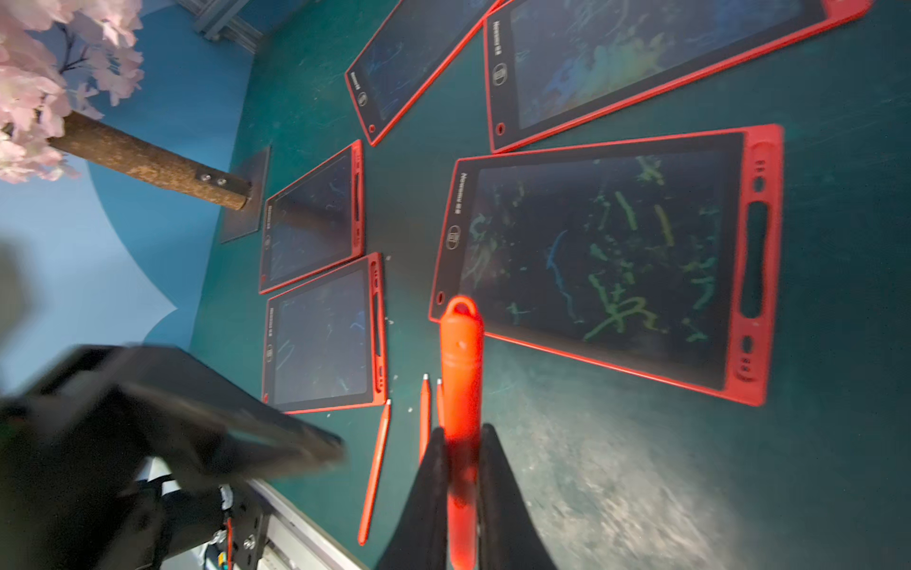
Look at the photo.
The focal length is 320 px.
Centering the claw on the stylus at <460, 355> means moving it 0.0 inches to the right and 1.3 inches up.
Looking down the gripper's axis, the fingertips are behind the writing tablet at <607, 261> by 5.3 inches.
Compared with the fingertips, the writing tablet at <607, 261> sits off to the side by 4.0 inches to the right.
